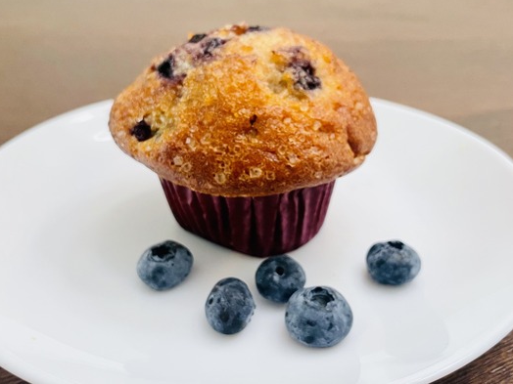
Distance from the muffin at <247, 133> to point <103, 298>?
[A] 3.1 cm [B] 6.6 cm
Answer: [B]
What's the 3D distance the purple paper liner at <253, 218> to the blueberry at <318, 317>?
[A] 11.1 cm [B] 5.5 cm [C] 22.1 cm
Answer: [B]
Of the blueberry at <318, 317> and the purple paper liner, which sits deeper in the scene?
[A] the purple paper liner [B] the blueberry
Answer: [A]
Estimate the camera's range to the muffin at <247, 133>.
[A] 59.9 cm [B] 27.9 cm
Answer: [B]
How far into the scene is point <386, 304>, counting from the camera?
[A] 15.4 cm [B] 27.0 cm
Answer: [B]
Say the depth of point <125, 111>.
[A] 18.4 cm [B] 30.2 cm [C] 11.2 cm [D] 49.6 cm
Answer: [B]
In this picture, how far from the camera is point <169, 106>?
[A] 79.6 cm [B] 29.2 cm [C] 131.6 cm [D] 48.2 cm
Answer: [B]
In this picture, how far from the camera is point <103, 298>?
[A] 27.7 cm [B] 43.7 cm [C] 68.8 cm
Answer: [A]
